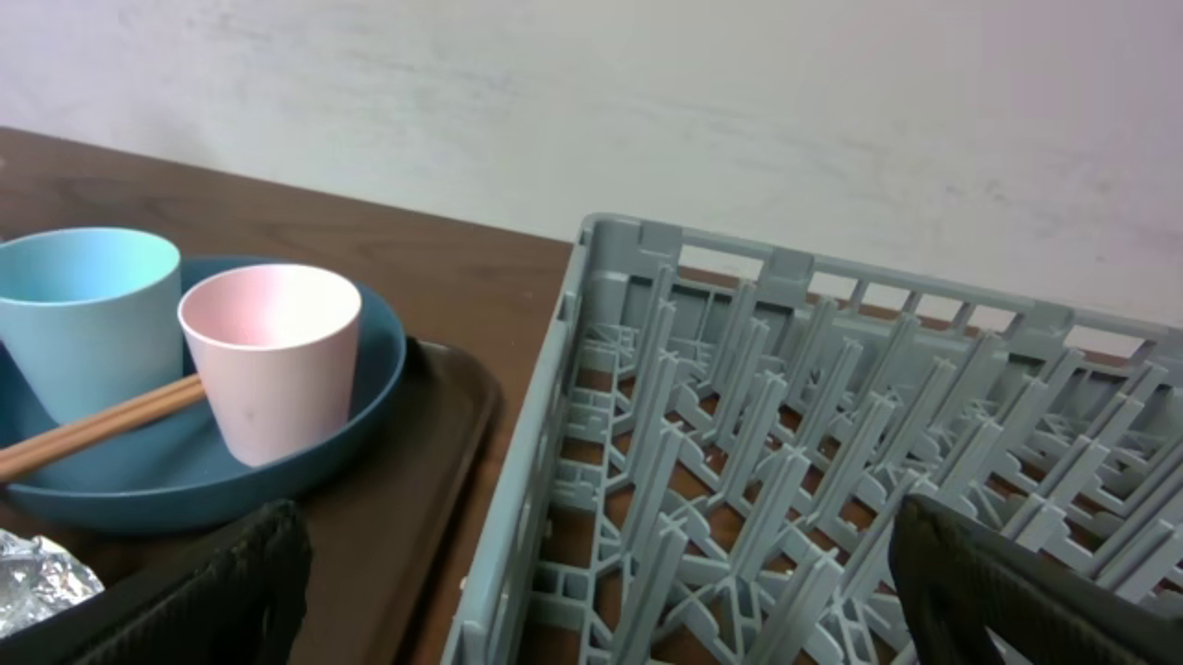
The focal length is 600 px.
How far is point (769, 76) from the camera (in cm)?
51.6
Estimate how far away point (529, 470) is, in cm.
19.5
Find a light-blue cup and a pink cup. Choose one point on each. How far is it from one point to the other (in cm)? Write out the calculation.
Light-blue cup: at (87, 278), depth: about 29.5 cm
Pink cup: at (268, 314), depth: about 30.2 cm
Gap in the image plane: about 8.9 cm
Depth gap = 30.2 - 29.5 = 0.7 cm
Total distance = sqrt(gap in the image plane^2 + depth gap^2) = sqrt(8.9^2 + 0.7^2) = 8.9 cm
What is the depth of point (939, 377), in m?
0.344
